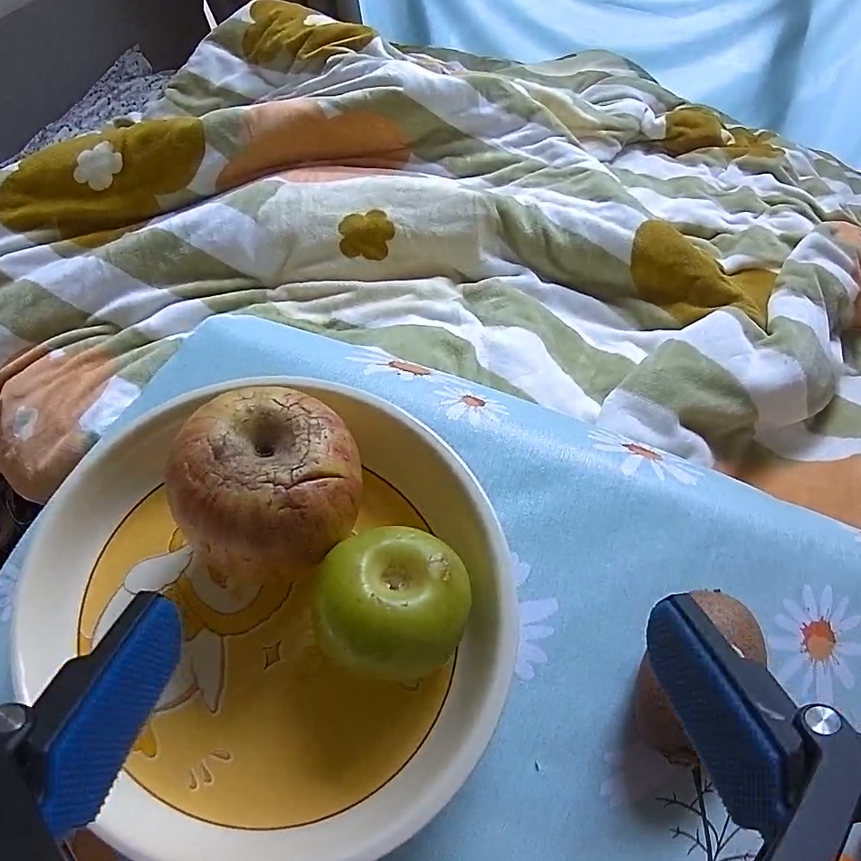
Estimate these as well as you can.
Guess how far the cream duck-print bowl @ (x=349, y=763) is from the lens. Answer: 16.9 cm.
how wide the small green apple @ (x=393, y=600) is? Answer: 4.8 cm.
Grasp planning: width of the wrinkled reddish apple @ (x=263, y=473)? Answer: 6.7 cm.
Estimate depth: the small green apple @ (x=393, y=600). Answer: 15.8 cm.
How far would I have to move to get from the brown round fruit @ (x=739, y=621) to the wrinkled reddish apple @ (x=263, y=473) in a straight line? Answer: 16.7 cm.
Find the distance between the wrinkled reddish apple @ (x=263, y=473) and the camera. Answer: 16.9 cm.
